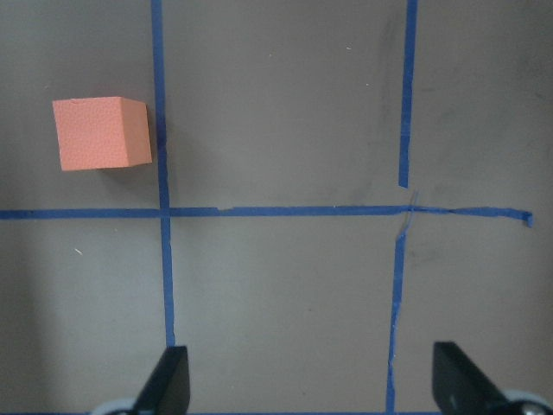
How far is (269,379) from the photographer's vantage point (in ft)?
1.474

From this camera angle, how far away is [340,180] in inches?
16.09

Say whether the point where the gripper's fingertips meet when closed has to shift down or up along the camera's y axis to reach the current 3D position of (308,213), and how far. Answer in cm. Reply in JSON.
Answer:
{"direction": "up", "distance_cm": 5.2}

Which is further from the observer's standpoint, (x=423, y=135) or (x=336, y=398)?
(x=336, y=398)

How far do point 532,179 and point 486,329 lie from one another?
168mm

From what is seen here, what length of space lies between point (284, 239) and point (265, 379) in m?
0.163

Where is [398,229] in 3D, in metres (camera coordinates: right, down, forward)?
(0.125, 0.023, 0.418)

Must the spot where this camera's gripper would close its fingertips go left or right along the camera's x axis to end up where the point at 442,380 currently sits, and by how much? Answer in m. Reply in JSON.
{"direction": "right", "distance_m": 0.044}

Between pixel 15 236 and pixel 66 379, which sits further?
pixel 66 379

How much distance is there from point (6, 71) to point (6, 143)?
0.070 meters

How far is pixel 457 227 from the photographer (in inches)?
16.44

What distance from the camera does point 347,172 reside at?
40.7 cm

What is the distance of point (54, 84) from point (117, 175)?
0.103 metres

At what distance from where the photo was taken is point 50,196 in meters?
0.409

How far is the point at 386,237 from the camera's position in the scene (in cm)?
41.9

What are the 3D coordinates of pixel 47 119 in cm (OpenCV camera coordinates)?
(-22.7, -8.6, 39.3)

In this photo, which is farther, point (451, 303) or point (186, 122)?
point (451, 303)

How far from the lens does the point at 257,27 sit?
382mm

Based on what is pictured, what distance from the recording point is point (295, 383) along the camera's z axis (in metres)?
0.450

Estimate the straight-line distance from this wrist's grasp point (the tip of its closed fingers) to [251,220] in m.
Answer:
0.263

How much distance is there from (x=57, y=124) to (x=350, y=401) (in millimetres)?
411

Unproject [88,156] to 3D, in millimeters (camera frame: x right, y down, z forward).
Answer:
(-161, -44, 342)

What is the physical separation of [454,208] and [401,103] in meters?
0.121

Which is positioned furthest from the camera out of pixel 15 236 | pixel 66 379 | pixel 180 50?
pixel 66 379

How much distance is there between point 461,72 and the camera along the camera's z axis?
39.0 centimetres

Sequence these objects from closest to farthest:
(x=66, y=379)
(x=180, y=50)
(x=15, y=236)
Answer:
(x=180, y=50), (x=15, y=236), (x=66, y=379)

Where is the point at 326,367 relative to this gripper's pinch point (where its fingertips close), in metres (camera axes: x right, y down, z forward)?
(0.041, 0.119, 0.286)
